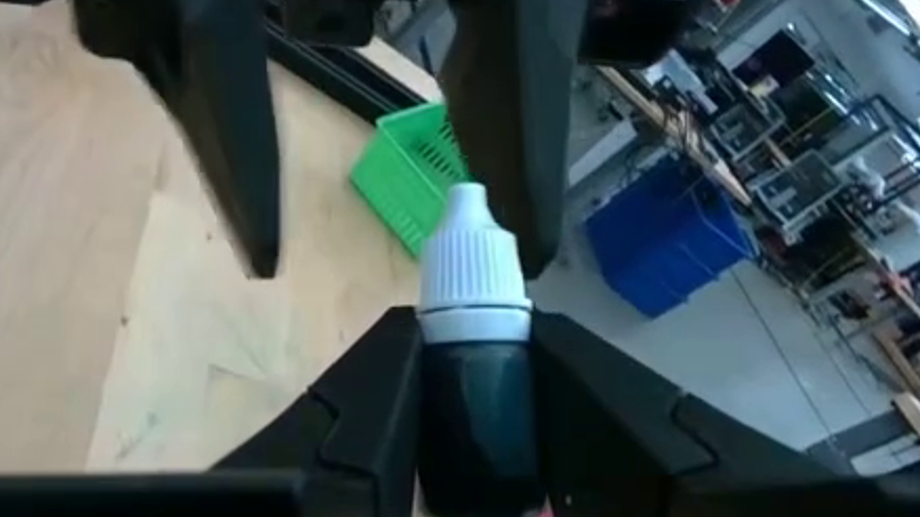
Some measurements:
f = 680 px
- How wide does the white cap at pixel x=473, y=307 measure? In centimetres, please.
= 1.5
